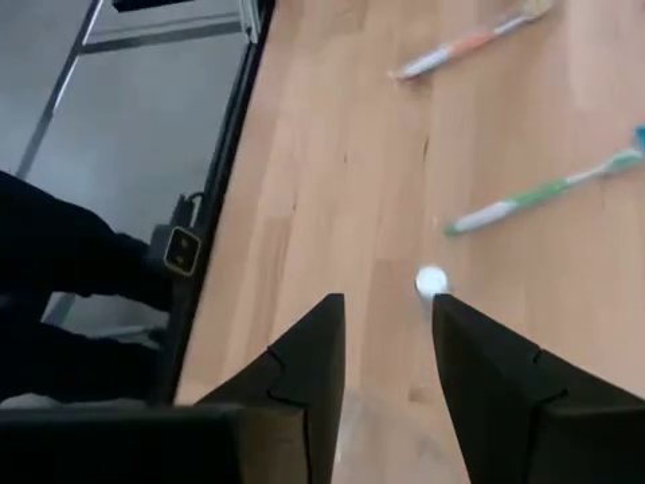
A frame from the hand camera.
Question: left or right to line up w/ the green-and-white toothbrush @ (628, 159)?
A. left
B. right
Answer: B

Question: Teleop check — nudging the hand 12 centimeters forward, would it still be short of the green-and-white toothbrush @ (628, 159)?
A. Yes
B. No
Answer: A

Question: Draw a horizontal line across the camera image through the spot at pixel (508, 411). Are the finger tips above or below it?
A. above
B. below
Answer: A

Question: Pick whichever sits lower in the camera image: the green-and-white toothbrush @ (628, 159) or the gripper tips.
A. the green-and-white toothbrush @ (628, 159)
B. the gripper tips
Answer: B

